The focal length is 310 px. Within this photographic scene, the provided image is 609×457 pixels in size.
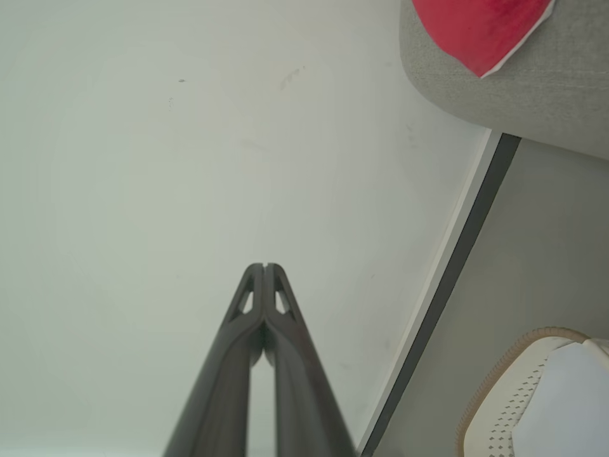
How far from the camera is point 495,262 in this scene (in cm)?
62.6

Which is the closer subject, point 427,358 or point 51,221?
point 51,221

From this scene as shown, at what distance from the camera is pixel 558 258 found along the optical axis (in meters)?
0.510

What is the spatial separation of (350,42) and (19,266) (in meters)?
0.716

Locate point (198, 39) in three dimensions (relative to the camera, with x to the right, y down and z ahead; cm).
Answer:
(-15.6, -27.7, 45.4)

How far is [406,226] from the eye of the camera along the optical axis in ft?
2.081

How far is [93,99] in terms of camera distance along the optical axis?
45.5cm

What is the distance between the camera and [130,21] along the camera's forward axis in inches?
16.87

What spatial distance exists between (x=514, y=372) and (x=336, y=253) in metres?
0.336

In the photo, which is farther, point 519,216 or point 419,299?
point 419,299

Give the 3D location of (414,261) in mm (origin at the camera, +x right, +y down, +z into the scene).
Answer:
(226, 71, 671)

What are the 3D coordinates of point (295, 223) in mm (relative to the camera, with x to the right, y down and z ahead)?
(-19, -8, 593)

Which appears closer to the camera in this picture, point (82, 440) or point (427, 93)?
point (427, 93)

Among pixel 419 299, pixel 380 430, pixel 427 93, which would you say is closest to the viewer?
pixel 427 93

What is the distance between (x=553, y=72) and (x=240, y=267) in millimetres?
521

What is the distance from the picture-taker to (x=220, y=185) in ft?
1.776

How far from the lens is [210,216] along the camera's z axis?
0.559 meters

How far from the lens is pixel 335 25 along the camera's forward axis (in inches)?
18.92

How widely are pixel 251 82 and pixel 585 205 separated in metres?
0.525

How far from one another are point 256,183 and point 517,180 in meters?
0.467

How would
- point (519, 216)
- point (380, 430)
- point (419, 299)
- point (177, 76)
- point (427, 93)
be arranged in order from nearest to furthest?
point (427, 93)
point (177, 76)
point (519, 216)
point (419, 299)
point (380, 430)

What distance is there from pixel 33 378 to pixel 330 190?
0.827 meters

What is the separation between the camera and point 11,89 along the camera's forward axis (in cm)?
42.5
